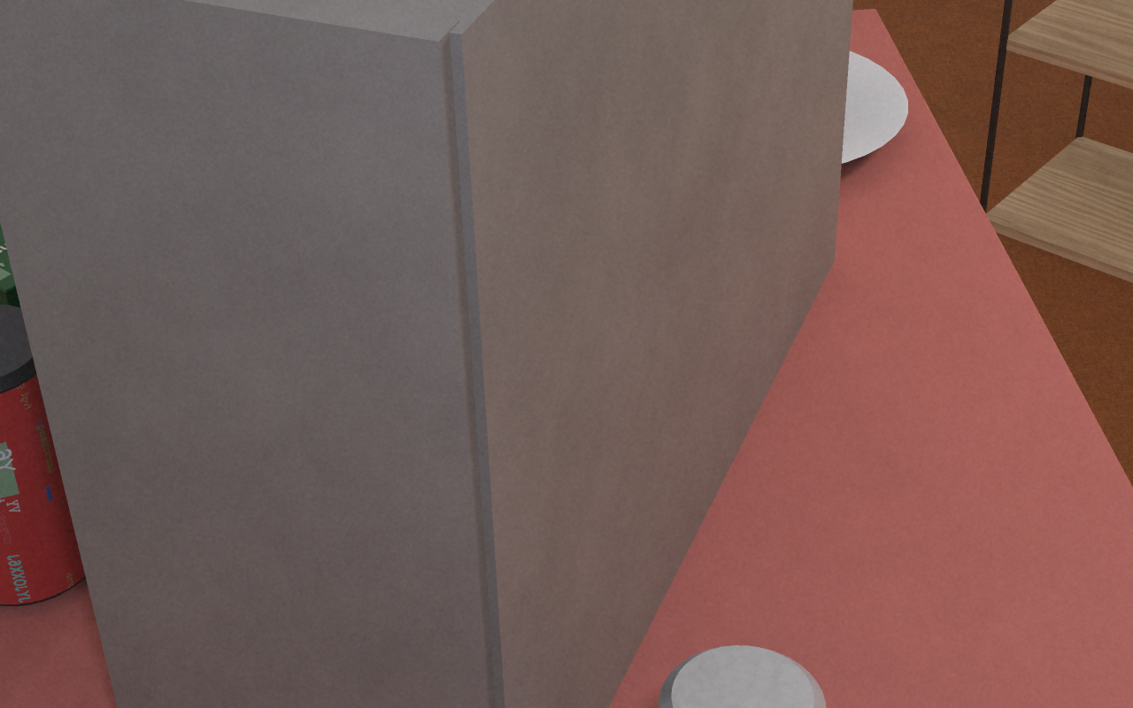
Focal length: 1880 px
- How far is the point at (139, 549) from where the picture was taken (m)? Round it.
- 0.65 metres
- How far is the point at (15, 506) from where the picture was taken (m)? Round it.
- 0.79 metres
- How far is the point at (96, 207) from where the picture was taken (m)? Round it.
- 0.57 metres
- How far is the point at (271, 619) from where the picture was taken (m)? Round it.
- 0.65 metres
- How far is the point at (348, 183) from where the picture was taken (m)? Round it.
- 0.52 metres
